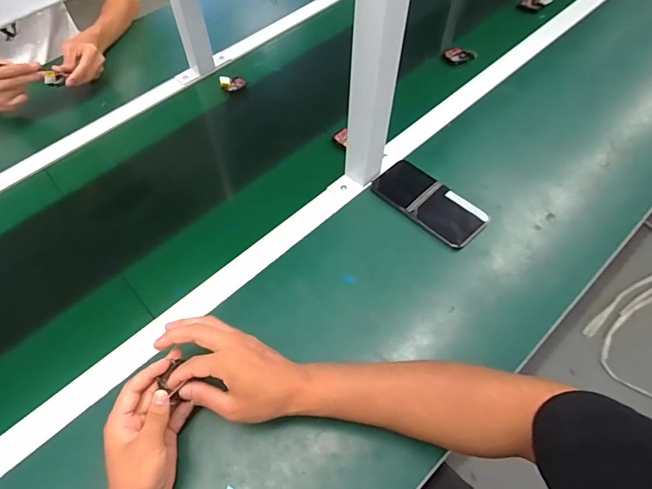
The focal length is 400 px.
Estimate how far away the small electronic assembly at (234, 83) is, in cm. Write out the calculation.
Opposite edges: (219, 81), (246, 83)
Real size ≈ 5.5 cm
Size in the image = √((246 − 219)² + (83 − 81)²) = 27 px
Distance = focal length × real size ÷ size in the image = 400 × 5.5 ÷ 27 = 81.5 cm
